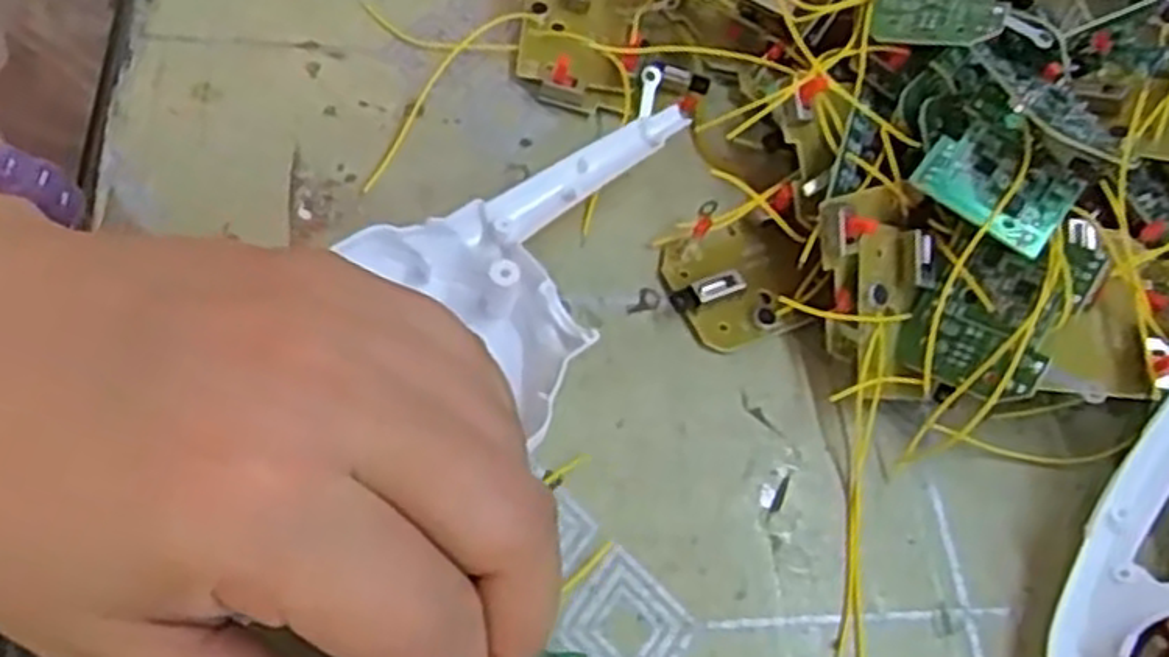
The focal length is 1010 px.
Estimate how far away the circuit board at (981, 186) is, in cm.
24.1
